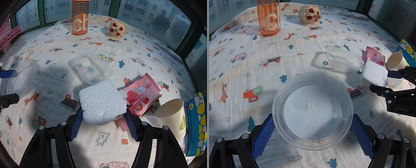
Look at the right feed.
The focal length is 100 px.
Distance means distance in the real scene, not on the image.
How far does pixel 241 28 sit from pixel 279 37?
0.23m

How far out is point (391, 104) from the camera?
4.87 inches

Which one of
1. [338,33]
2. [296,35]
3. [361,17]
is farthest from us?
[361,17]

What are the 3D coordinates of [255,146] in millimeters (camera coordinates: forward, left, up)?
(60, 45, -49)

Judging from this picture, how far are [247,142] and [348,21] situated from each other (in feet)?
2.02

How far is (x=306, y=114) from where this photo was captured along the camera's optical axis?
0.398 ft

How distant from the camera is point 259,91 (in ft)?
0.59

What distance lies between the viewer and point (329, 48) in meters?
0.28

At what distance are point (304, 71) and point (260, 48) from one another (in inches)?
5.92

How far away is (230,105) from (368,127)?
228 mm

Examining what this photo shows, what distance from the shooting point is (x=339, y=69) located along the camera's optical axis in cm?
23.4

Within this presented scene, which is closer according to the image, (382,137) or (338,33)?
(382,137)

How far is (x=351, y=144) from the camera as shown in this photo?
143 millimetres

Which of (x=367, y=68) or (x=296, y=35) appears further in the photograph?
(x=296, y=35)

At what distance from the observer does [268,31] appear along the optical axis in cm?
27.2

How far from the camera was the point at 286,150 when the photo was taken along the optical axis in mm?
128

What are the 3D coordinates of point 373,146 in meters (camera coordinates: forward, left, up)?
(0.059, -0.048, -0.048)

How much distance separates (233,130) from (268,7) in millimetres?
314

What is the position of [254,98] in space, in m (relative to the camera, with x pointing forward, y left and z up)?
(0.170, 0.109, -0.027)

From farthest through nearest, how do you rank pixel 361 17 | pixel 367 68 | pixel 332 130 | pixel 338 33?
pixel 361 17 > pixel 338 33 > pixel 367 68 > pixel 332 130

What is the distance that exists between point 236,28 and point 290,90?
45.5 centimetres

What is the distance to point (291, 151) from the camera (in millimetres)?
128

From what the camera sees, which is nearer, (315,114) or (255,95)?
(315,114)
